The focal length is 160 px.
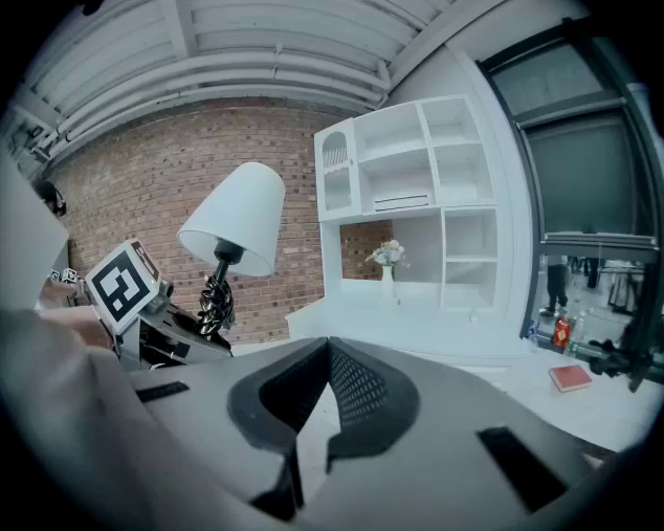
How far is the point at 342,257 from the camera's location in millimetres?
1333

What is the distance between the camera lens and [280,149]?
106.1 cm

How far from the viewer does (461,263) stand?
0.839 m

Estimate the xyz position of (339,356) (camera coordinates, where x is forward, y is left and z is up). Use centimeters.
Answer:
(8.9, -0.5, -5.5)

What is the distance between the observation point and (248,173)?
0.206m

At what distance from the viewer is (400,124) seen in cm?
74.0

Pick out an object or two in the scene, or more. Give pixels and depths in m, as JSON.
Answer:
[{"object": "shade", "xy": [235, 218], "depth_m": 0.172}]

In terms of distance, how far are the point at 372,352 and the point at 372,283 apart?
1.046 m

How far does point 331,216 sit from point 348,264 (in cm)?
53.6

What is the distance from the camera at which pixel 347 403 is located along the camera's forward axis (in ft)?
0.253

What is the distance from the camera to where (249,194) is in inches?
7.52

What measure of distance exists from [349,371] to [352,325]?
63.6 centimetres

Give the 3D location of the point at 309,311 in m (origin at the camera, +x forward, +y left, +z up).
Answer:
(0.846, 0.123, -0.254)

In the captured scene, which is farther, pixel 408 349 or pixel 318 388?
pixel 408 349

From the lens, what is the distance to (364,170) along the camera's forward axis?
0.876 meters

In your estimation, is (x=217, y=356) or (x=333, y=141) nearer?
(x=217, y=356)

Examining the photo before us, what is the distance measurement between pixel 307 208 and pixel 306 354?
1.227 m

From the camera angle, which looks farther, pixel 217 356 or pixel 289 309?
pixel 289 309
